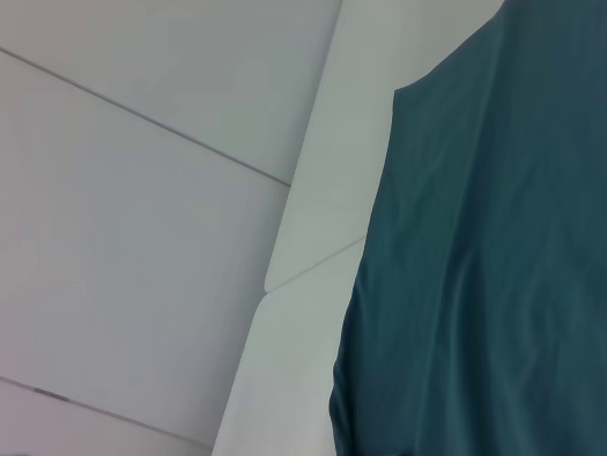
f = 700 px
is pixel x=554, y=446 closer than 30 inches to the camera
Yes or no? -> yes
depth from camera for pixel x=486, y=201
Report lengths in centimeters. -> 51.6 centimeters
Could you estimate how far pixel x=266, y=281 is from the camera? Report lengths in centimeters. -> 95.7 centimeters
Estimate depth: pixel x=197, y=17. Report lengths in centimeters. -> 106.5 centimeters
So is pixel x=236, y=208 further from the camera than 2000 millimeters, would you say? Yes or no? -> no
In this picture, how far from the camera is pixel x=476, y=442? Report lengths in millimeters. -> 418 millimeters
